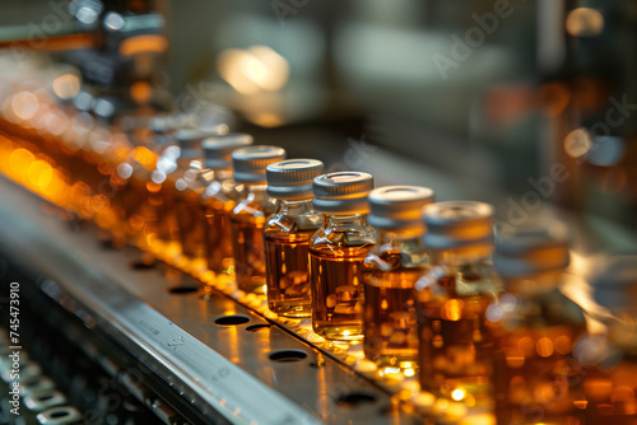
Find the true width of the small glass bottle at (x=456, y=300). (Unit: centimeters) It measures about 2.1 cm.
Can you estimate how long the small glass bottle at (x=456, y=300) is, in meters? I'd say 0.056 m.
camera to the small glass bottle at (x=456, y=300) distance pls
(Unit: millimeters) 341 mm or so.
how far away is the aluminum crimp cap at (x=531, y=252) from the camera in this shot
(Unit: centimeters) 31.7 cm, roughly.
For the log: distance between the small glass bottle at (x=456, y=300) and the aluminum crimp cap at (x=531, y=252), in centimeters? approx 3.2 cm
